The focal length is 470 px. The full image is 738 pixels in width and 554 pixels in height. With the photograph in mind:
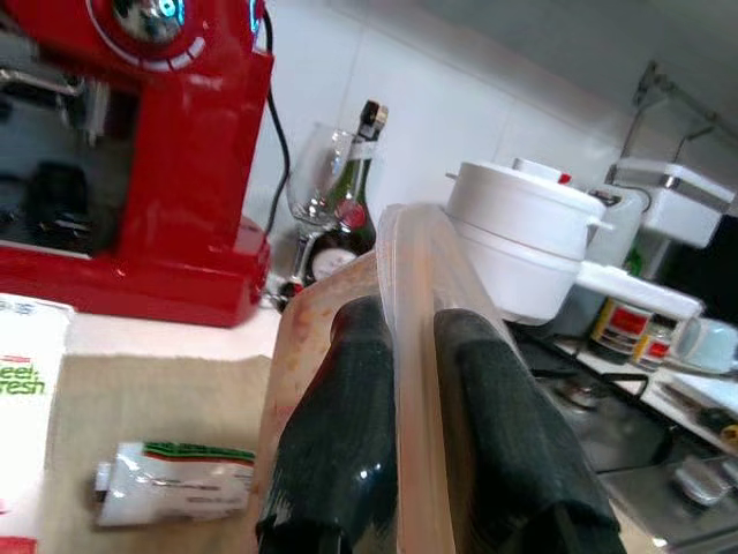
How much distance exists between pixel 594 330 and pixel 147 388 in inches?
26.62

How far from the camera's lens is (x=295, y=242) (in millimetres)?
540

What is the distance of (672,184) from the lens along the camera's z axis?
31.51 inches

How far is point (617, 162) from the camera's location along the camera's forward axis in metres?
0.87

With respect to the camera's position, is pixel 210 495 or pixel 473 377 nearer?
pixel 473 377

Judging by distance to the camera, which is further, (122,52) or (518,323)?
(518,323)

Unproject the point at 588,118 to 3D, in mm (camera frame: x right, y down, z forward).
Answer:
(372, -284, 812)

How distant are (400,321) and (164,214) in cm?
33.1

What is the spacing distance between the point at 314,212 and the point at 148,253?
19.2 centimetres

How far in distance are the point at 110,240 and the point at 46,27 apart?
155mm

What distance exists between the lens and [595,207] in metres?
0.55

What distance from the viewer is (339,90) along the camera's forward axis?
1.876 ft

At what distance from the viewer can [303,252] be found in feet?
1.73

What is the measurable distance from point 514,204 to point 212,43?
349 mm

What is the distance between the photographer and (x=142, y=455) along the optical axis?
0.22 metres

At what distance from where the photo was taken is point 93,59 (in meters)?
0.30

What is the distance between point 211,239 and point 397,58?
0.36 m

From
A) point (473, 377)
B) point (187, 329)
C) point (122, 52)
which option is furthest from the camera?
point (187, 329)

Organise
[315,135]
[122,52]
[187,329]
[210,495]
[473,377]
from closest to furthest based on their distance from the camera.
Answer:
[473,377] → [210,495] → [122,52] → [187,329] → [315,135]

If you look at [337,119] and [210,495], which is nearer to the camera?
[210,495]

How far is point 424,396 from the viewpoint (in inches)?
3.03

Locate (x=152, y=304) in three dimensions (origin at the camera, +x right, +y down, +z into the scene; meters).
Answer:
(-0.183, 0.019, 0.388)

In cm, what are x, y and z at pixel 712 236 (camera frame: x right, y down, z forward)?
(63.5, -8.6, 87.9)
